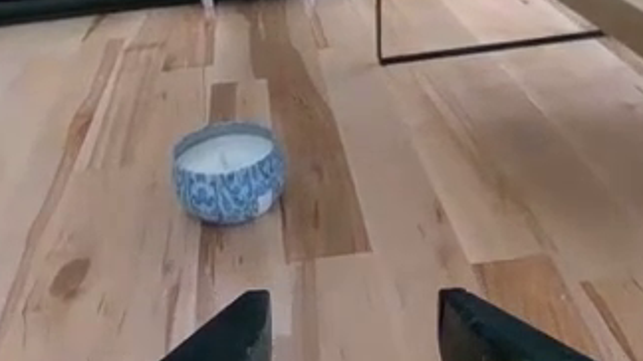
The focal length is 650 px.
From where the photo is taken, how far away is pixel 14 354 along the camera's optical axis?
28.4 cm

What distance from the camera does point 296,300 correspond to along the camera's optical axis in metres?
0.300

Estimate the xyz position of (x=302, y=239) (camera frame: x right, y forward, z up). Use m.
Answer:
(-0.010, 0.340, -0.031)

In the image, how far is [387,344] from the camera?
274 mm

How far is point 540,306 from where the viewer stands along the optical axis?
287 mm

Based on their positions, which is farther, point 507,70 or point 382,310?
point 507,70

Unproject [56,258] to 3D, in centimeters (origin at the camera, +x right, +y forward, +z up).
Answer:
(-14.2, 33.9, -4.2)

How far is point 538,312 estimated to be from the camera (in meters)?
0.284

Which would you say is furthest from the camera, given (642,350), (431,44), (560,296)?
(431,44)

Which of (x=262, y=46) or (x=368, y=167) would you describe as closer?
(x=368, y=167)

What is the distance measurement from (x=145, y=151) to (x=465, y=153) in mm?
209

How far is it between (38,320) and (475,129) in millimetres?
283

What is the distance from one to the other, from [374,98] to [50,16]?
419 millimetres

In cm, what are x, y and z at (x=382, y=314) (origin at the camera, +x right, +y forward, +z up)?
(2.7, 28.9, -6.0)

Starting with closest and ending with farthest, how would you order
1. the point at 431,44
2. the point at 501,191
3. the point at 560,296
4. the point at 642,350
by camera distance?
the point at 642,350, the point at 560,296, the point at 501,191, the point at 431,44

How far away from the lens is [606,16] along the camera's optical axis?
0.611ft

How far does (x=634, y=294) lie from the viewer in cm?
28.9

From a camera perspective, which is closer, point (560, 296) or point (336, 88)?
point (560, 296)

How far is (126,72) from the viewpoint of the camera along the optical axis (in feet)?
1.812

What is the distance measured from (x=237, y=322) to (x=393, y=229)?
0.257 m

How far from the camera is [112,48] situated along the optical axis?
1.975 ft

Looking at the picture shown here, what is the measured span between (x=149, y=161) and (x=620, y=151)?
292 millimetres

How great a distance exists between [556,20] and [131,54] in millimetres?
381
